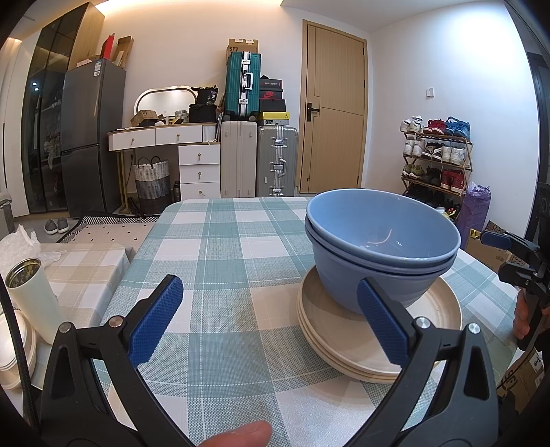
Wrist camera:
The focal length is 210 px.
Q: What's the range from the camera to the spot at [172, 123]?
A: 1.9 m
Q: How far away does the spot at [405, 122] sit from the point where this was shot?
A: 1.9 m
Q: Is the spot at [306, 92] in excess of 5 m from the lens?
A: Nope
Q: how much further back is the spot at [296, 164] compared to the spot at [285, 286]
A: 1.9 m
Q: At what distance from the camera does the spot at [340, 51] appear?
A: 2.3 m
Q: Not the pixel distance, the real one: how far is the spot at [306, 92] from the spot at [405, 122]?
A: 1.3 m
